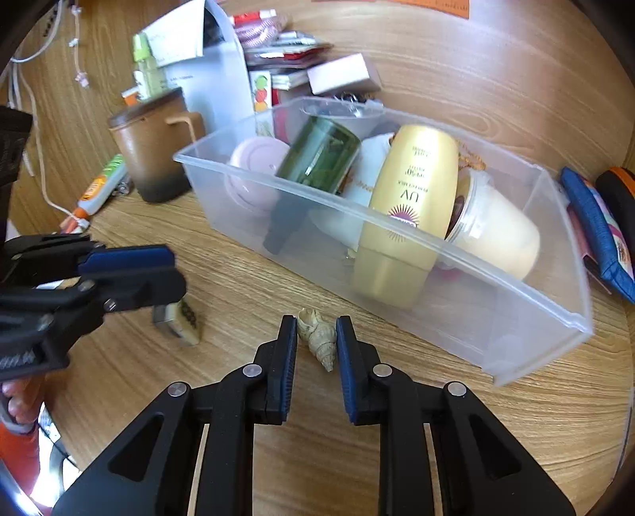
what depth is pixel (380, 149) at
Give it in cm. Roughly 15.5 centimetres from the viewpoint.
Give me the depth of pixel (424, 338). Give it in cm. Looks like 12.7 centimetres.
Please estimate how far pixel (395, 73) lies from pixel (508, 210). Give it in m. 0.257 metres
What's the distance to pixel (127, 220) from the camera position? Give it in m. 0.221 metres.
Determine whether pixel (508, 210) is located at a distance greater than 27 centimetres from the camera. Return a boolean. False
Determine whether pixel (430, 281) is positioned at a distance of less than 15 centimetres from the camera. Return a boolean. True
